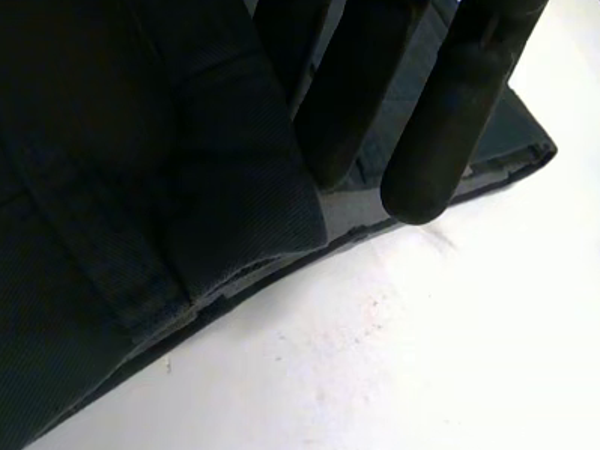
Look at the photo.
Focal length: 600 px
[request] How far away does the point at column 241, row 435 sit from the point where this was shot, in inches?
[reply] The depth is 6.3 in.
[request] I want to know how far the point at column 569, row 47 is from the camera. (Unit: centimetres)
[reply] 49.1 cm from the camera.
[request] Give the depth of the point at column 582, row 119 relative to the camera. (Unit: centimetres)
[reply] 43.3 cm, roughly.
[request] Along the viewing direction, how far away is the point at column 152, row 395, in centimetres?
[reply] Maybe 14.7 cm.
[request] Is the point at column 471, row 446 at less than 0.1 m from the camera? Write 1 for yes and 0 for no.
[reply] 0
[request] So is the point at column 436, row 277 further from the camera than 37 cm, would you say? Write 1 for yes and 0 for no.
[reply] 0
